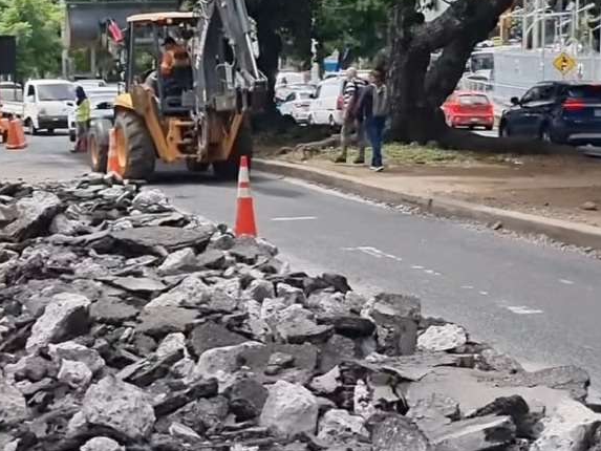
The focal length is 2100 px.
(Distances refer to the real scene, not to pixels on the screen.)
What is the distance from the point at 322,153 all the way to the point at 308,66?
60.5 ft

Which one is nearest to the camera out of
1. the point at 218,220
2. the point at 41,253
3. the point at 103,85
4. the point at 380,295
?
the point at 380,295

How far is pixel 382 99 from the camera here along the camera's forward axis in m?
36.2

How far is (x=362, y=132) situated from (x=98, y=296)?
22.3 m

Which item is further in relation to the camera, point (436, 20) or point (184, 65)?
point (436, 20)

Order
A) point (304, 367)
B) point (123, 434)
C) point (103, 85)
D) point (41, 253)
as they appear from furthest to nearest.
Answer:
point (103, 85) → point (41, 253) → point (304, 367) → point (123, 434)

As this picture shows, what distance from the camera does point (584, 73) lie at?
256 feet

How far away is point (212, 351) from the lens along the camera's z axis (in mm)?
11638

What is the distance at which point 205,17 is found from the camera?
103 feet

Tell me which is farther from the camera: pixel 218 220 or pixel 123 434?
pixel 218 220

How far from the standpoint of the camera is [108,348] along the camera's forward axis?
12524mm

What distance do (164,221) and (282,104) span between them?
56608mm

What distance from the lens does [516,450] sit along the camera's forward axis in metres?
8.98

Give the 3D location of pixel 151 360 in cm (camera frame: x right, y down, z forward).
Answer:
(-86, 78, 1210)

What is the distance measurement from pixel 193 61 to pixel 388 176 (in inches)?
138

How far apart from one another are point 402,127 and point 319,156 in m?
4.35

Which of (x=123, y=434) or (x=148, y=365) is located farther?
(x=148, y=365)

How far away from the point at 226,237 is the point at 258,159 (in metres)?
20.8

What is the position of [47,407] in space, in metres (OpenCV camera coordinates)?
(-1.32, 0.95, 10.93)

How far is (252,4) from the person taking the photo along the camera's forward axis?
4554 centimetres

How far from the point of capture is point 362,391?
10.6m

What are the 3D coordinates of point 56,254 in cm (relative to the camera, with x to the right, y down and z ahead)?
(-212, 25, 1817)

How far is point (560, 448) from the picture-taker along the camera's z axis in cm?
864
